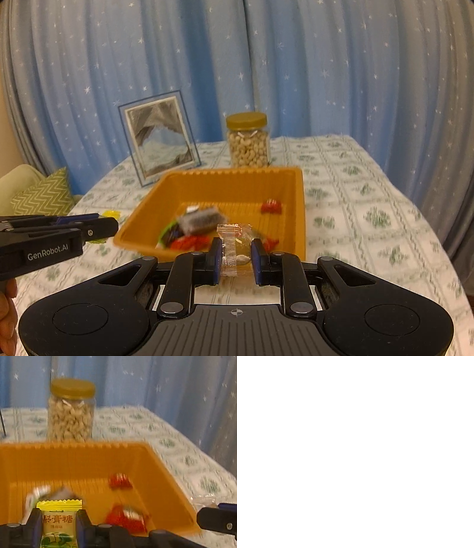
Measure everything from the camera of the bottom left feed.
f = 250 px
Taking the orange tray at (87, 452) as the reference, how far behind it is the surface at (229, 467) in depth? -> Something like 0.943 metres.
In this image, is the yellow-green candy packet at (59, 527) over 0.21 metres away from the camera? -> no
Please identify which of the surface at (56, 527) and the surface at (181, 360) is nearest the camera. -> The surface at (56, 527) is closer to the camera.
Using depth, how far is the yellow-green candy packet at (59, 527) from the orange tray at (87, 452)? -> Looks like 0.279 metres.
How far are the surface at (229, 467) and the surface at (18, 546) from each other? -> ~1.448 metres
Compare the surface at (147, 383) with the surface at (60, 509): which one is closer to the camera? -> The closer one is the surface at (60, 509).
